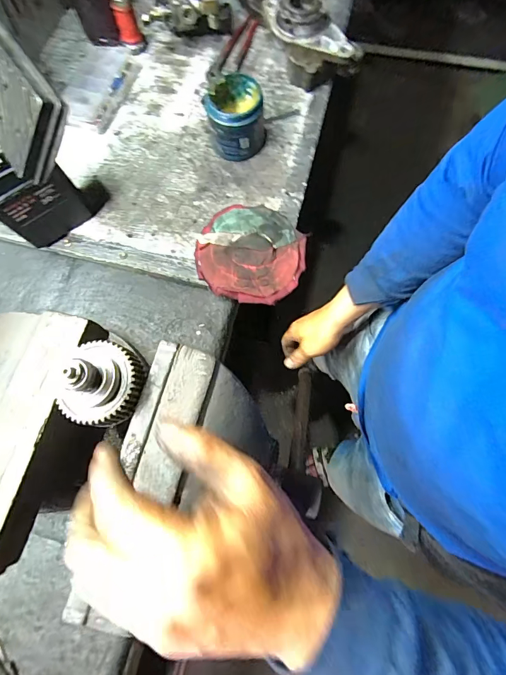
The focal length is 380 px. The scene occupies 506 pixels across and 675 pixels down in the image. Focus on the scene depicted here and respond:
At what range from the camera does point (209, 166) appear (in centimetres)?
62.8

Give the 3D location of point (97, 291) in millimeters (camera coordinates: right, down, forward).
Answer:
(-260, -80, 617)

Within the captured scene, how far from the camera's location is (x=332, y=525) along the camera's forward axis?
120.1 centimetres

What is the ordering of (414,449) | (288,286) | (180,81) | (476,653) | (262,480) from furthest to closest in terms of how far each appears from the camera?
(180,81)
(288,286)
(414,449)
(476,653)
(262,480)

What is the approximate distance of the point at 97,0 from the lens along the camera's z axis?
62.5 cm

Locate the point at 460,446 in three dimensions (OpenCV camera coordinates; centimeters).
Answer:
(15.3, 7.8, 29.2)

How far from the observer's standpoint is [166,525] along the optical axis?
18.2 centimetres

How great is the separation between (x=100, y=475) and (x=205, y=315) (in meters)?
0.412

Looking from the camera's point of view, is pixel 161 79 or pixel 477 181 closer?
pixel 477 181

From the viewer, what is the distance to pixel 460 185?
380mm

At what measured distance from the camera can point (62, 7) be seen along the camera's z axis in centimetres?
69.9

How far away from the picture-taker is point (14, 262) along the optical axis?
63.3cm

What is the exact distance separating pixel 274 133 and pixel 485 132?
1.283 feet

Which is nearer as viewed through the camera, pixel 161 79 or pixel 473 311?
pixel 473 311

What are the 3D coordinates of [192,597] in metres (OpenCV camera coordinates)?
(-0.026, 0.110, 0.176)

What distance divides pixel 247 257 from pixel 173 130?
29.7 cm

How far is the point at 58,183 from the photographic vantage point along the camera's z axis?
0.550m

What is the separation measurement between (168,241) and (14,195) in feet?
0.721

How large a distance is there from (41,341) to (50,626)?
1.366ft

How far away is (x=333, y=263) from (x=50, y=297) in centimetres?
144.4

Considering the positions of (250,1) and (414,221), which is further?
(250,1)

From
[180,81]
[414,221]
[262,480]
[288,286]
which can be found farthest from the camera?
[180,81]

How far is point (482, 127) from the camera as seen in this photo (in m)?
0.345
